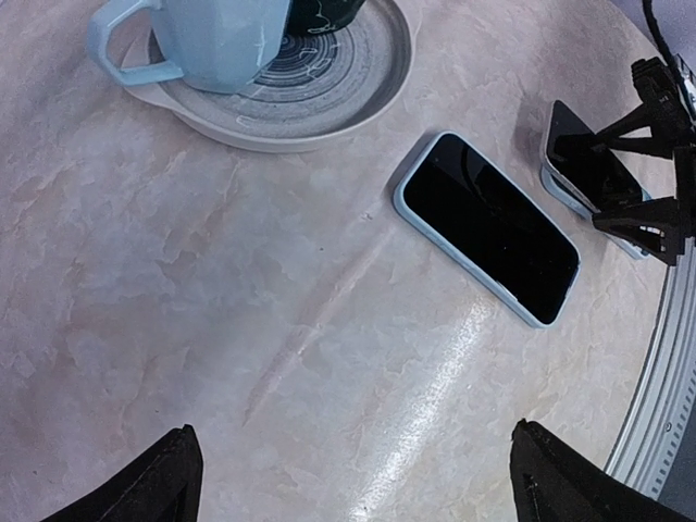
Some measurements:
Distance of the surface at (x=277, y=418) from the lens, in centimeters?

20.8 centimeters

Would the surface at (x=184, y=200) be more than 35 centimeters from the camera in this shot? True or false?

False

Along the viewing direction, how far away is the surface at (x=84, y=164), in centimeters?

20.2 centimeters

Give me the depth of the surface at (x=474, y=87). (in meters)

0.281 meters

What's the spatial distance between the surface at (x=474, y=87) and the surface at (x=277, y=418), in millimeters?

283 millimeters

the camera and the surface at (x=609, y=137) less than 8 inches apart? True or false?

False

